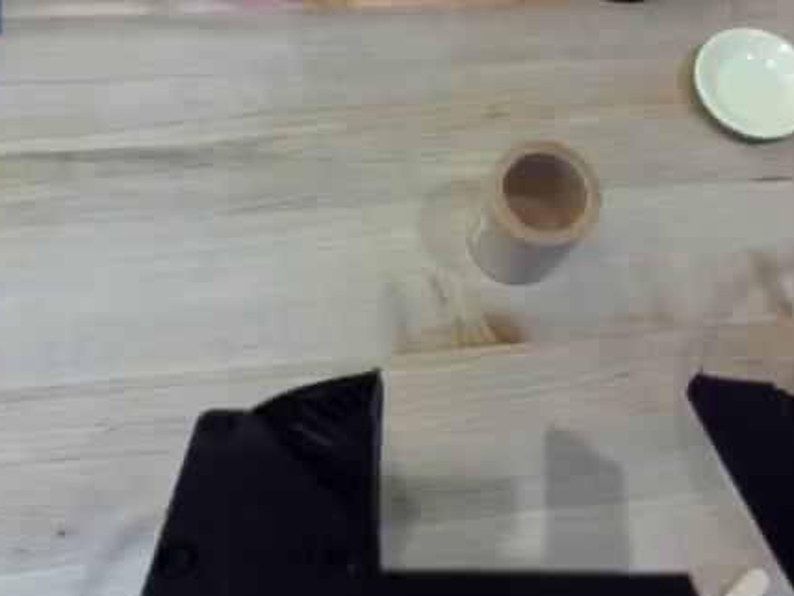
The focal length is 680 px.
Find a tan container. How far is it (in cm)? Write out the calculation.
Position in the image: (542, 197)
Endpoints: (479, 267), (579, 157)
Size in the image = √((579 − 479)² + (267 − 157)²) = 149 px
Real size ≈ 7.8 cm
Distance from the camera = focal length × real size ÷ size in the image = 680 × 7.8 ÷ 149 = 35.6 cm
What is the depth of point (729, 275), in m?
0.40
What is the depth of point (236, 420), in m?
0.14
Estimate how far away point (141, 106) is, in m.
0.40
